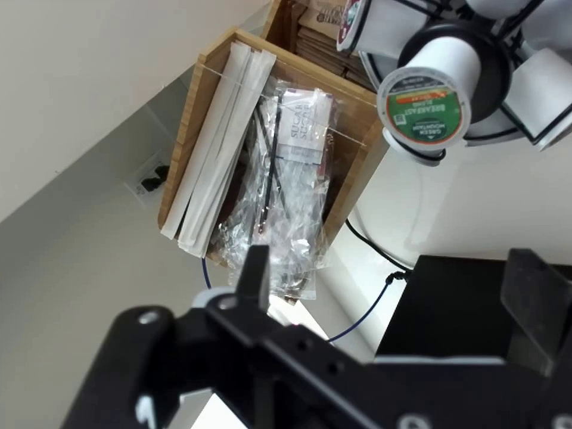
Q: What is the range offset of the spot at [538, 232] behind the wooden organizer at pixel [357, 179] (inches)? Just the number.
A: 13.8
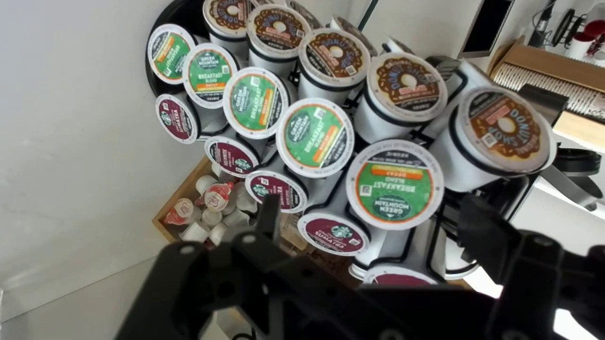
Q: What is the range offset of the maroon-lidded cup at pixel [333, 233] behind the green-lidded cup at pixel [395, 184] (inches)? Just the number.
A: 1.7
